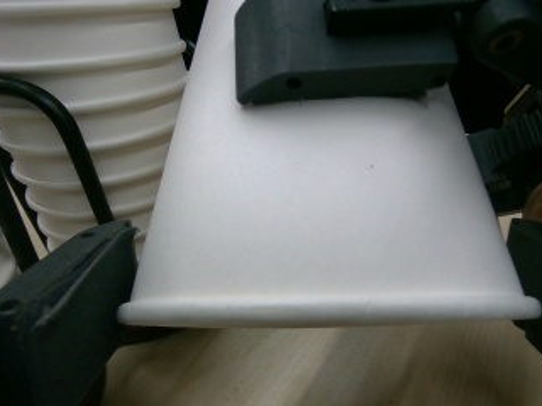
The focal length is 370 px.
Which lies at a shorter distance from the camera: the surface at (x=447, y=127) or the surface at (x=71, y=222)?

surface at (x=447, y=127)

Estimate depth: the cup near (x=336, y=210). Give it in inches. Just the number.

2.4

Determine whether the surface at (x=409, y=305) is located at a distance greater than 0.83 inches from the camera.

yes

